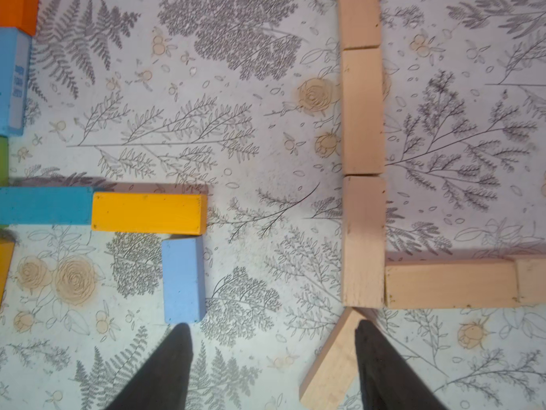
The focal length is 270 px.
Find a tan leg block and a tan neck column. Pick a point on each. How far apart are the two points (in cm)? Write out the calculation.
Tan leg block: at (332, 364), depth ~ 19.8 cm
Tan neck column: at (363, 241), depth ~ 19.8 cm
Difference in the image plane ~ 8.7 cm
Depth difference = 19.8 - 19.8 = 0.0 cm
Total distance = sqrt(difference in the image plane**2 + depth difference**2) = sqrt(8.7**2 + 0.0**2) = 8.7 cm
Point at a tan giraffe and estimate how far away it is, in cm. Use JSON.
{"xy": [449, 283], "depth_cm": 19.2}
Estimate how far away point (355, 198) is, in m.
0.20
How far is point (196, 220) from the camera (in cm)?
21.2
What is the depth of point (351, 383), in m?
0.21
